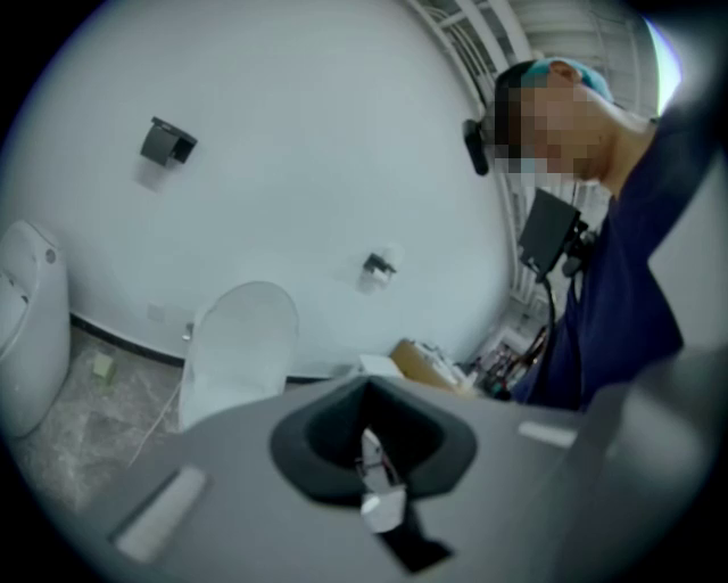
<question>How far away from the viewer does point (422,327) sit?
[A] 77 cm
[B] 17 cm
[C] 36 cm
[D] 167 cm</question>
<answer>D</answer>
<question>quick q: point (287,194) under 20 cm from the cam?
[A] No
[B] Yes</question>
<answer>A</answer>
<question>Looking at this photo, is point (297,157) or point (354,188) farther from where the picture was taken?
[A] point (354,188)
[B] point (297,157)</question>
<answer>A</answer>
